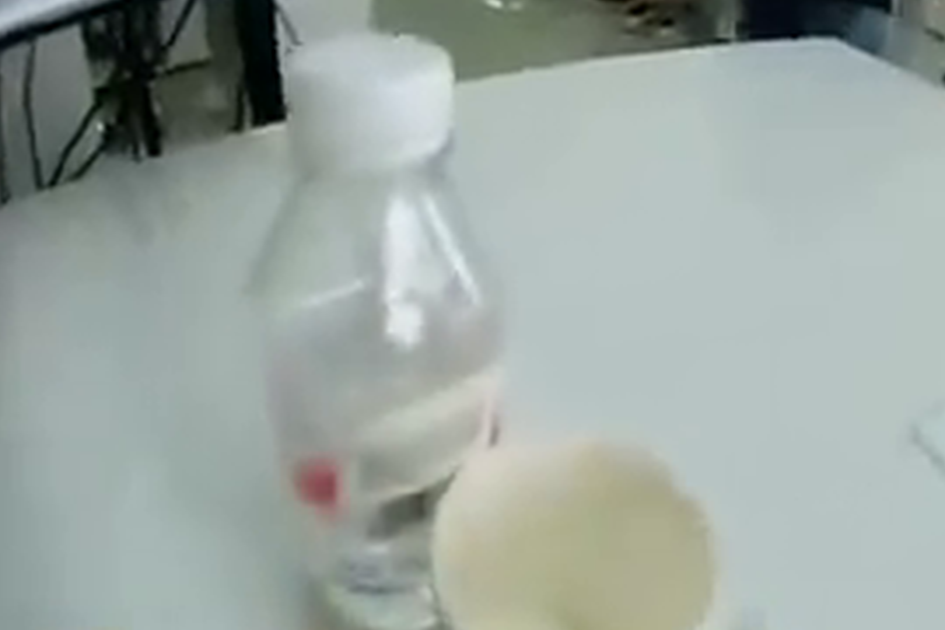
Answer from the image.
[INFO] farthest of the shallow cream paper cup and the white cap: The shallow cream paper cup
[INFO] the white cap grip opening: 3 centimetres
